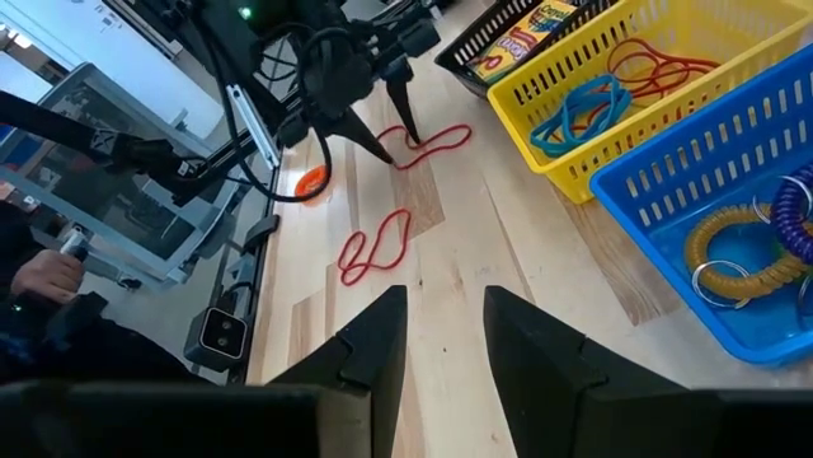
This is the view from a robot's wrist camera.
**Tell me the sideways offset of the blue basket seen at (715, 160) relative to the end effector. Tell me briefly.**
15.2 cm right, approximately.

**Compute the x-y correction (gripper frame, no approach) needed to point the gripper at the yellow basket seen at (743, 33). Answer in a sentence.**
It's 19.0 cm right and 8.0 cm up in the gripper's frame.

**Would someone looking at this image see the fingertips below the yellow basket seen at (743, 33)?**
Yes.

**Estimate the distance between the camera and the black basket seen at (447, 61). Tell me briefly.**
41.2 cm or so.

